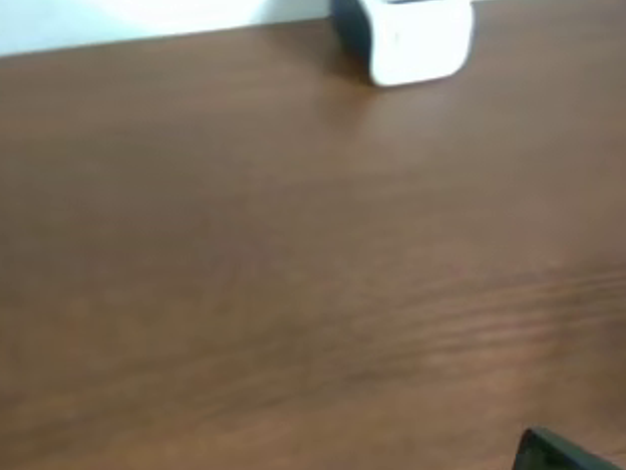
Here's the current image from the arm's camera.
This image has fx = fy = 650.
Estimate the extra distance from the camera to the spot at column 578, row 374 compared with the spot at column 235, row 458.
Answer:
approximately 6.5 centimeters
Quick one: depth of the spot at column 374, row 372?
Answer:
approximately 35.6 centimeters
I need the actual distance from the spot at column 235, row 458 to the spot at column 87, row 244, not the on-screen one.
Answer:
approximately 17.5 centimeters
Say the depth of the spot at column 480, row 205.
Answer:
approximately 47.3 centimeters
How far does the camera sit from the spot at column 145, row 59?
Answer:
approximately 58.5 centimeters
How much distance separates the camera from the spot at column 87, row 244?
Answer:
approximately 40.2 centimeters
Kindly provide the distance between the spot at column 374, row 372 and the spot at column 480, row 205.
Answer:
approximately 16.9 centimeters
